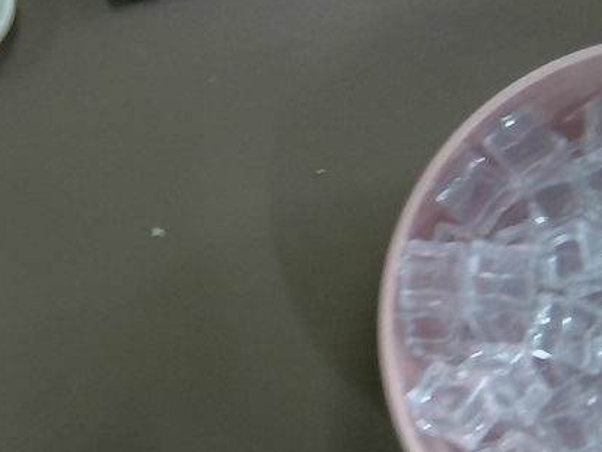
Query: is the surface at column 429, row 34 closer than 0.6 metres to the camera
(a) Yes
(b) No
Result: a
Query: Tell me how far it is between the surface at column 152, row 146 and the surface at column 474, row 166.
(a) 0.075 metres
(b) 0.151 metres
(c) 0.603 metres
(d) 0.302 metres
Result: b
Query: What's the z-distance of the surface at column 474, row 166 from the camera?
(a) 0.654 metres
(b) 0.265 metres
(c) 0.417 metres
Result: b
